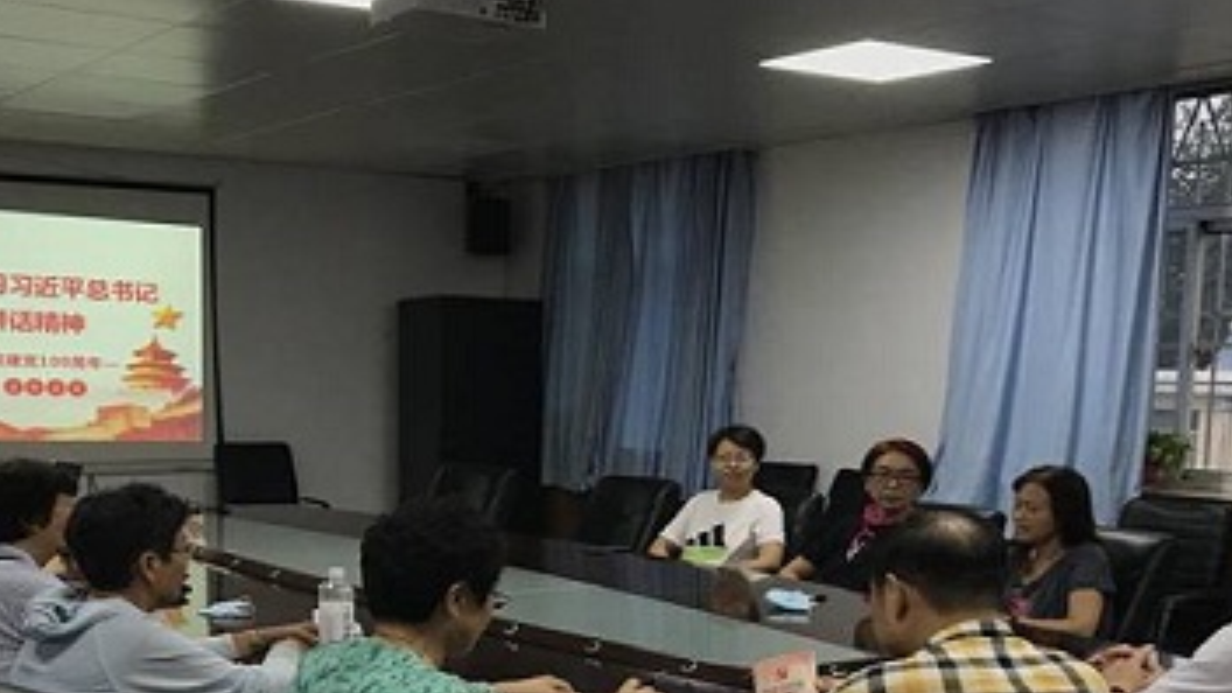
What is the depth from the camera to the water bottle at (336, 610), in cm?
314.6
